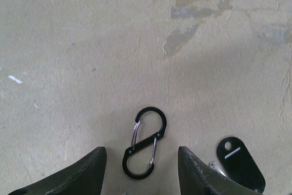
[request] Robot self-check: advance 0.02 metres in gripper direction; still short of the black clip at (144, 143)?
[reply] No
